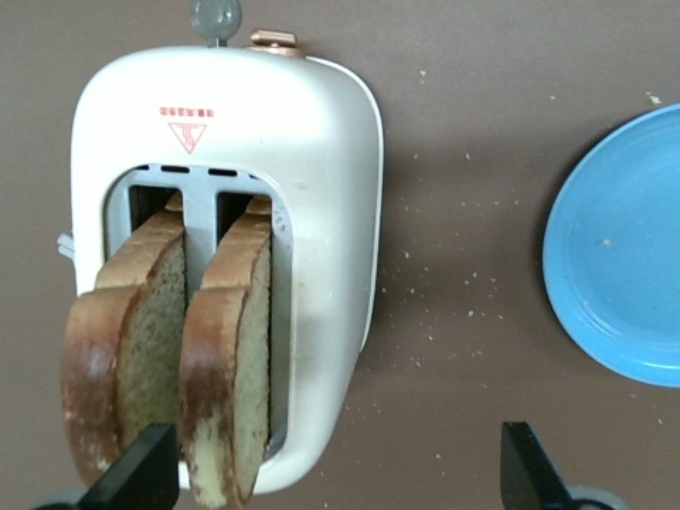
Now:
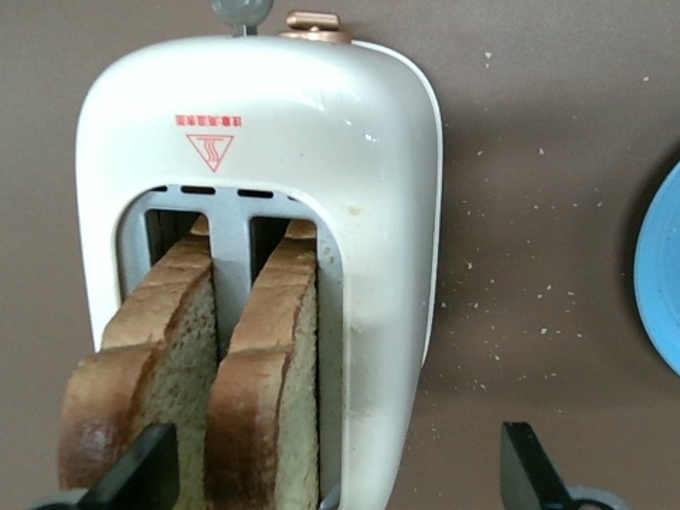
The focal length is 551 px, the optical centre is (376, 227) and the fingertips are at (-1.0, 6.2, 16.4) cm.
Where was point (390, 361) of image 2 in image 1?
[330, 312]
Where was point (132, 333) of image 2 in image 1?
[120, 276]
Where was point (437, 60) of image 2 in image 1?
[379, 76]
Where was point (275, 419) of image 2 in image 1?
[236, 334]
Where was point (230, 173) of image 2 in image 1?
[202, 155]
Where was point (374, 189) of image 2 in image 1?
[320, 169]
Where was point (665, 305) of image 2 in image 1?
[571, 289]
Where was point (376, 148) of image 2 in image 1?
[322, 137]
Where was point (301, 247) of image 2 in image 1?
[258, 219]
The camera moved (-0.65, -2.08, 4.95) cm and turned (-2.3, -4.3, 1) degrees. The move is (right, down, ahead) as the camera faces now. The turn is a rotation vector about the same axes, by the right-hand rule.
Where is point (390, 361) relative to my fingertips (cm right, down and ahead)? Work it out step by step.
In image 1: (330, 312)
Lens distortion: small
Without the rotation = (330, 312) rotated by (2.3, 4.3, -1) degrees = (373, 290)
Parallax in y = 290 - 361 = -71 px
Pixels from centre = 290 - 227 = 63 px
Depth = (focal length * move down - pixels from centre * move ahead) / parallax = (551 * (-2.08) - 63 * 4.95) / (-71) = (-1146.08 - 311.85) / (-71) = -1457.93 / (-71) = 20.5 cm
Right of the camera = (x - centre x) * depth / focal length = (390 - 376) * 20.5 / 551 = 0.5 cm
Down from the camera = (y - centre y) * depth / focal length = (361 - 227) * 20.5 / 551 = 5.0 cm
Offset = (right, down, depth) - fingertips = (0.5, 5.0, 20.5) - (-1.0, 6.2, 16.4) = (1.5, -1.2, 4.1) cm
Between the fingers? no
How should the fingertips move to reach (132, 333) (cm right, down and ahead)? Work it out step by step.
In image 1: (120, 276)
Lens distortion: small
Without the rotation = (120, 276) rotated by (2.3, 4.3, -1) degrees = (170, 257)
Parallax in y = 257 - 333 = -76 px
Pixels from centre = 257 - 227 = 30 px
Depth = (focal length * move down - pixels from centre * move ahead) / parallax = (551 * (-2.08) - 30 * 4.95) / (-76) = (-1146.08 - 148.5) / (-76) = -1294.58 / (-76) = 17.0 cm
Right of the camera = (x - centre x) * depth / focal length = (132 - 376) * 17.0 / 551 = -7.5 cm
Down from the camera = (y - centre y) * depth / focal length = (333 - 227) * 17.0 / 551 = 3.3 cm
Offset = (right, down, depth) - fingertips = (-7.5, 3.3, 17.0) - (-1.0, 6.2, 16.4) = (-6.5, -2.9, 0.6) cm
Between the fingers? no
